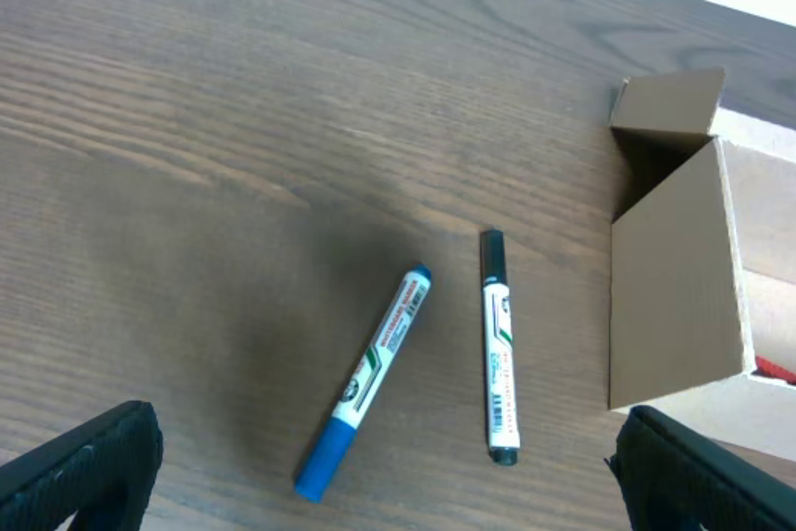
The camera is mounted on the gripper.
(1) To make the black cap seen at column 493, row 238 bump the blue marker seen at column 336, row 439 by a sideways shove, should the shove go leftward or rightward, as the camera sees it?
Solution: leftward
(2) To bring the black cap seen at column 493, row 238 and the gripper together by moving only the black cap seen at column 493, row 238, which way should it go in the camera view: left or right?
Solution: left
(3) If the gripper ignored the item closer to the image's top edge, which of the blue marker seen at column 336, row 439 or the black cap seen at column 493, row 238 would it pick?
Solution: the blue marker
